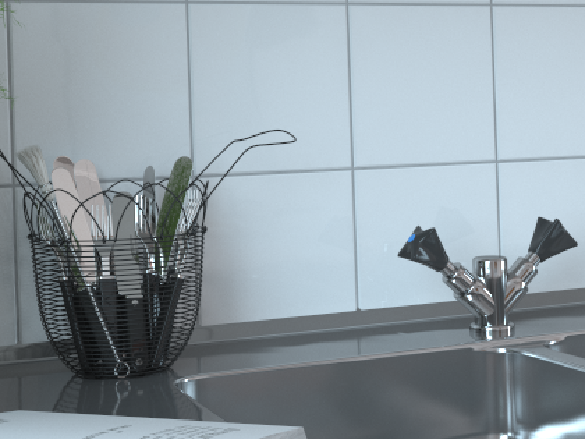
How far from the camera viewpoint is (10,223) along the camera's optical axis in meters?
1.26

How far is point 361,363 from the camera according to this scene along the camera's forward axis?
4.00 feet

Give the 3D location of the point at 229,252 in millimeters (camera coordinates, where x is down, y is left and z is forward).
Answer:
(35, 68, 1345)

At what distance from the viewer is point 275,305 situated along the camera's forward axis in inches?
53.8

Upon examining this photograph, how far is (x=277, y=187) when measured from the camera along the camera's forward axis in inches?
53.5

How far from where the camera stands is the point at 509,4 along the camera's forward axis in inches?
57.2

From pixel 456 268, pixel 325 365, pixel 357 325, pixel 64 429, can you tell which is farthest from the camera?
pixel 357 325

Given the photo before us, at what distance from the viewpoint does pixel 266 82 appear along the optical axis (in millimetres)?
1348

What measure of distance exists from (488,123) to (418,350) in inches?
13.3

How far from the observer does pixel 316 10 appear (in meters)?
1.36

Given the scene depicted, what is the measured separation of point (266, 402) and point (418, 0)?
1.67ft

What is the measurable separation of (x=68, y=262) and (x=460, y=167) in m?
0.52

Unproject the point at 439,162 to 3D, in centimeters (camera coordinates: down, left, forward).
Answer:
(-7, -17, 143)

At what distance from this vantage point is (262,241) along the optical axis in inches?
53.4

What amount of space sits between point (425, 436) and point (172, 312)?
285mm

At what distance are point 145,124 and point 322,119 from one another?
0.66ft

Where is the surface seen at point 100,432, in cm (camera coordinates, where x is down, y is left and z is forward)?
(13, 12, 80)

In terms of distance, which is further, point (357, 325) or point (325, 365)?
point (357, 325)

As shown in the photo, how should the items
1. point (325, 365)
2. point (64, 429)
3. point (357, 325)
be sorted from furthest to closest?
point (357, 325)
point (325, 365)
point (64, 429)

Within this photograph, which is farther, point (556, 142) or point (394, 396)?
point (556, 142)

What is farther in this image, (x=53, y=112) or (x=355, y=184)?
(x=355, y=184)

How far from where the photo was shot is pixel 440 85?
56.1 inches

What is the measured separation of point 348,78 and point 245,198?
0.59 feet
